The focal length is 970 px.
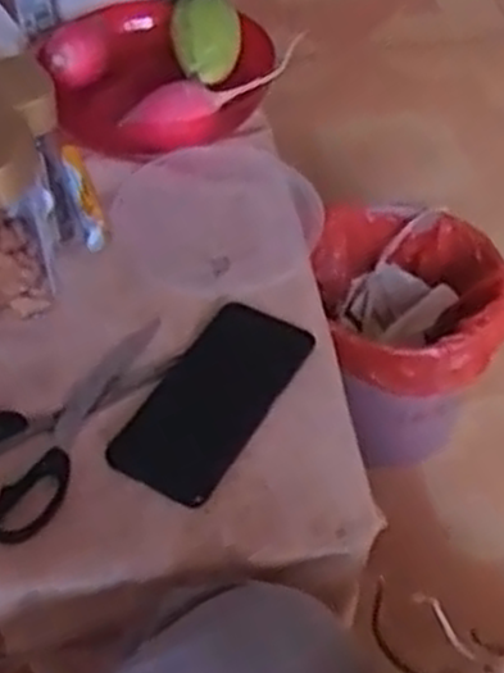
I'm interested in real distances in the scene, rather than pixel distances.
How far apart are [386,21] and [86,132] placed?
1.124m

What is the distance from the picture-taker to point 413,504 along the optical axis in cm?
110.6

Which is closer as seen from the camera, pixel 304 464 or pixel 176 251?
pixel 304 464

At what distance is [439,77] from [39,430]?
106.9 centimetres

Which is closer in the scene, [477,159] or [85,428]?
[85,428]

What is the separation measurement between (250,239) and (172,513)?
24.8 cm

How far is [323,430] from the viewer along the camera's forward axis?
64.3 centimetres

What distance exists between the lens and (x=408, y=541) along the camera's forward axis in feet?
3.448

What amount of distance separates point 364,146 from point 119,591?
1058 mm

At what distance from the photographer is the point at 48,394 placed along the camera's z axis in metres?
0.679

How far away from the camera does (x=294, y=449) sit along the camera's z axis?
24.88 inches

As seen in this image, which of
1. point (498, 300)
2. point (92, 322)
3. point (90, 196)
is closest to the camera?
point (92, 322)

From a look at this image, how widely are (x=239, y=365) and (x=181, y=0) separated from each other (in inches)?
16.18

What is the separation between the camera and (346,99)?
1.522 metres

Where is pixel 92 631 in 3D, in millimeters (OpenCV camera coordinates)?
(-102, 188, 618)

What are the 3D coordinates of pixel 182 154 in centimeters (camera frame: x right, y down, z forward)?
(-6.0, -15.7, 83.4)

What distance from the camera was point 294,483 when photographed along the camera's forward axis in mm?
616

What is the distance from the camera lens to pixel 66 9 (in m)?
1.024

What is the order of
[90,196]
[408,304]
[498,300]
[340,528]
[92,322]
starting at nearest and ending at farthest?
[340,528] < [92,322] < [90,196] < [498,300] < [408,304]

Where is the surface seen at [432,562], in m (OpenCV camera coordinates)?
(0.191, 0.239, 1.046)

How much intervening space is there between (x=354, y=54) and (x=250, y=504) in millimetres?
1092

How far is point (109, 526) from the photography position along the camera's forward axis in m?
0.607

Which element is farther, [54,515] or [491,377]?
[491,377]
